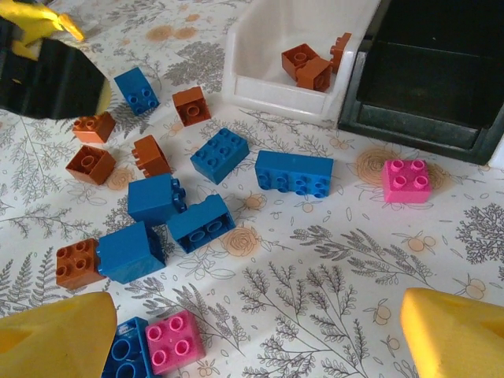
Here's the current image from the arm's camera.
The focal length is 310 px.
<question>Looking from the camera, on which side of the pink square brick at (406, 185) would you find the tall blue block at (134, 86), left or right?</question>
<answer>Left</answer>
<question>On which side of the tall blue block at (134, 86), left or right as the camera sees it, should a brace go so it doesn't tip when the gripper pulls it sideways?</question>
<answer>Right</answer>
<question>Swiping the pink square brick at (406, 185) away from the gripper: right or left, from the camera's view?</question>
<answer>Right</answer>
